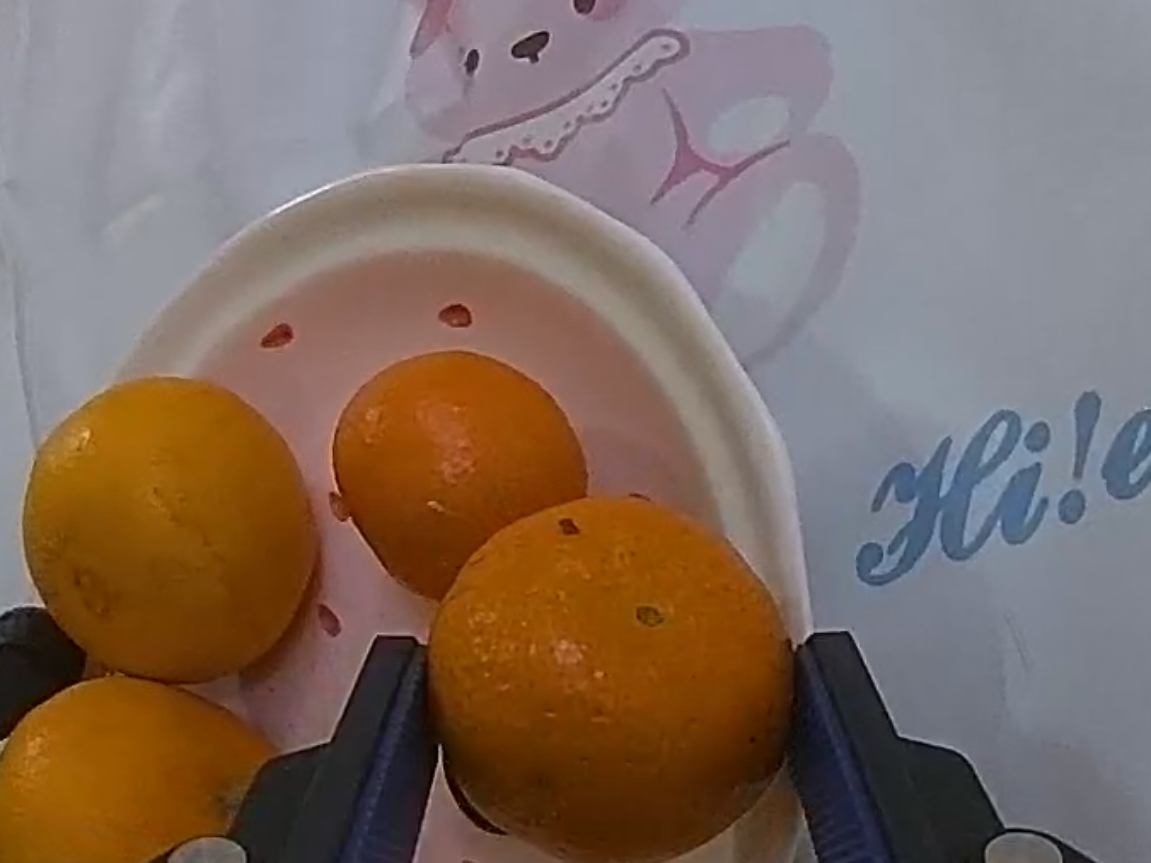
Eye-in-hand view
Pick the larger one by real-world size: the small orange fruit located at 607,667 or the mandarin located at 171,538. -> The mandarin.
Someone wants to drag the mandarin to the small orange fruit located at 607,667. Do they drag it right or left in the picture? -> Right.
Toward the mandarin: does the small orange fruit located at 607,667 go closer to the camera or farther from the camera? -> Farther.
